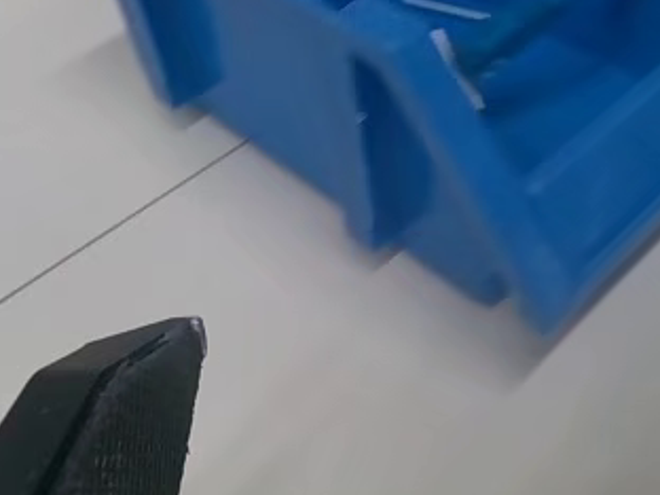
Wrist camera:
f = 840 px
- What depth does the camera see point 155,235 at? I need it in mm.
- 251 mm
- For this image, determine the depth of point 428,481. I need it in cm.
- 18.3 cm
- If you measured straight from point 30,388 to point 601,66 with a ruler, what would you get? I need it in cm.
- 23.3 cm
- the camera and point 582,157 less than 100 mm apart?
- No
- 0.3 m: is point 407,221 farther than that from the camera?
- No
